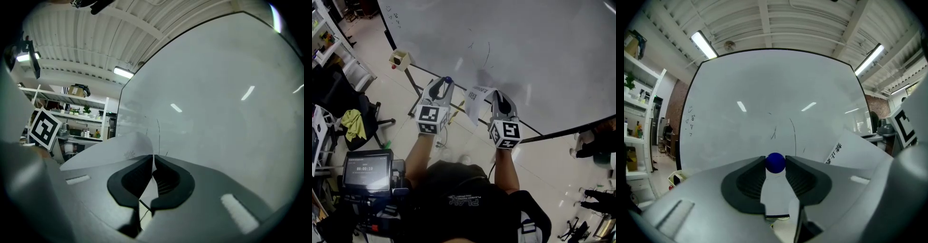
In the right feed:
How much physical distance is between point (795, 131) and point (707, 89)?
0.47 meters

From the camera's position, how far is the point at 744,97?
28.7cm

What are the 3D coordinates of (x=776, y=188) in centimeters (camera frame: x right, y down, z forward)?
(0.1, 25.1, 23.5)

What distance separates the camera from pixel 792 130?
0.899 feet

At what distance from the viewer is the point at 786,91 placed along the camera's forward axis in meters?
0.30

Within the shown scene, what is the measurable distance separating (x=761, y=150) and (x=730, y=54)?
1.869 feet

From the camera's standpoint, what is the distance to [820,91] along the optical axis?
1.019 ft

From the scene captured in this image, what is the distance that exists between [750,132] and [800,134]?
0.592 ft

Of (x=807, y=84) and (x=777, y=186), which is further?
(x=807, y=84)

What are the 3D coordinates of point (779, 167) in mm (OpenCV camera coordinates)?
(4, 61, 95)

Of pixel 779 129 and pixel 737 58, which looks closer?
pixel 779 129

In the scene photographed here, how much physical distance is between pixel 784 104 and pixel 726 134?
0.25 m

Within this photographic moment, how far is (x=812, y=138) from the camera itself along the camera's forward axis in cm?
27.2

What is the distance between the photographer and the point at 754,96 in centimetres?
28.9

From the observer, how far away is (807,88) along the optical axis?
0.31 metres

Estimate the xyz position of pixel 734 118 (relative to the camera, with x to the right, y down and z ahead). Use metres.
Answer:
(-0.159, -0.011, 0.271)

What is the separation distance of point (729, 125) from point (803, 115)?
0.938 feet

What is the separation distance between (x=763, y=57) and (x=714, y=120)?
392 mm

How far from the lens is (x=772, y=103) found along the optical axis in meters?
0.29

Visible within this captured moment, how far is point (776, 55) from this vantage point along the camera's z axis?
13.39 inches

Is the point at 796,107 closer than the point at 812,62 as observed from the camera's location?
Yes
